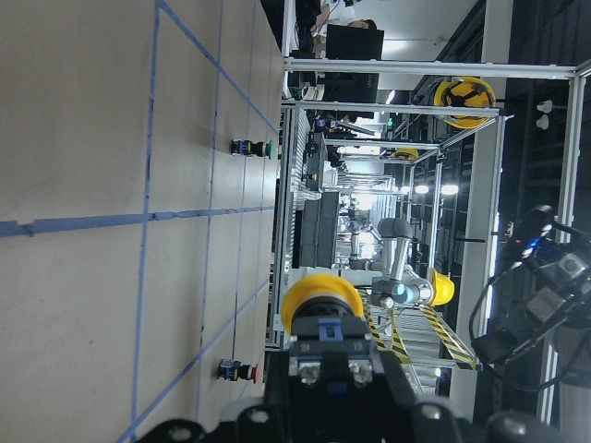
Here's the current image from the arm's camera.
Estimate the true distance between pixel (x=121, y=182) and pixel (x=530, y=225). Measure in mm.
Approximately 427 millimetres.
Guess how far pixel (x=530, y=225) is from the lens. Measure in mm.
I'd estimate 459 millimetres.
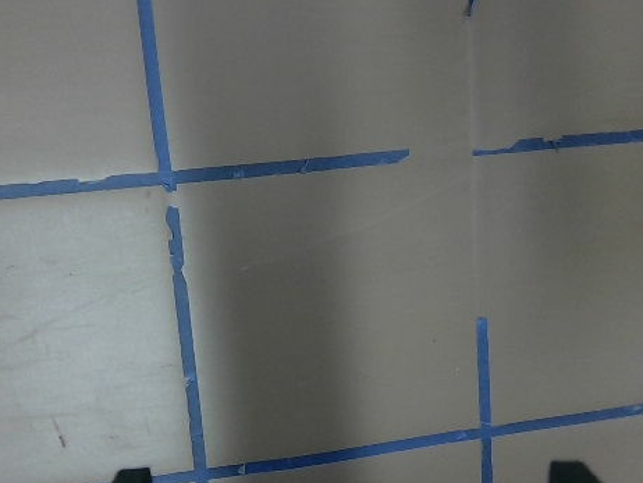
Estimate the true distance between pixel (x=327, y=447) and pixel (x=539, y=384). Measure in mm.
Approximately 189 millimetres.
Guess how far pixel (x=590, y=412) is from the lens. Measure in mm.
I'd estimate 572 millimetres.
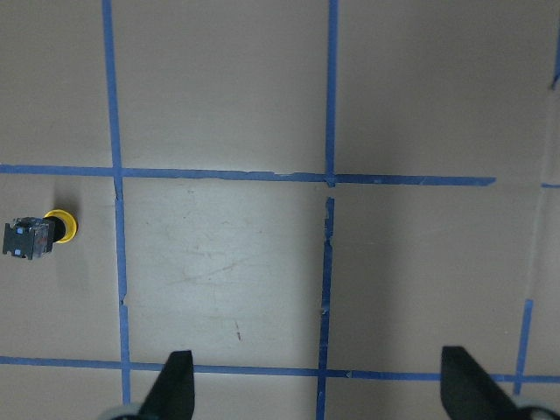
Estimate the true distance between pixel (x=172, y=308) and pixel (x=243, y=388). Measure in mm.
Approximately 134 millimetres.
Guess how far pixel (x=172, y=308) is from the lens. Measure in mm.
I'd estimate 487 millimetres.
